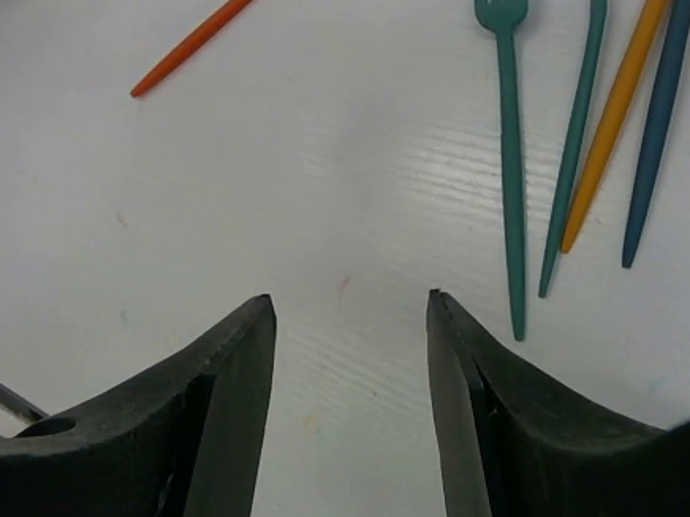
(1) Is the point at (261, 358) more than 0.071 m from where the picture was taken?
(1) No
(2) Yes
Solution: (2)
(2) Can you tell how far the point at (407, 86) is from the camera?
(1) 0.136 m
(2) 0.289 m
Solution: (2)
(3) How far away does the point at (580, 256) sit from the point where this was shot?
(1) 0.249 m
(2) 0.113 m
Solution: (1)
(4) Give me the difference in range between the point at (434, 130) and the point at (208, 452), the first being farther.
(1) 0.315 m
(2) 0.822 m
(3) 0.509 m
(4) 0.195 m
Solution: (4)
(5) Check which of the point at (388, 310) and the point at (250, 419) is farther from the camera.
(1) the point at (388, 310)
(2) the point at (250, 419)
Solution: (1)
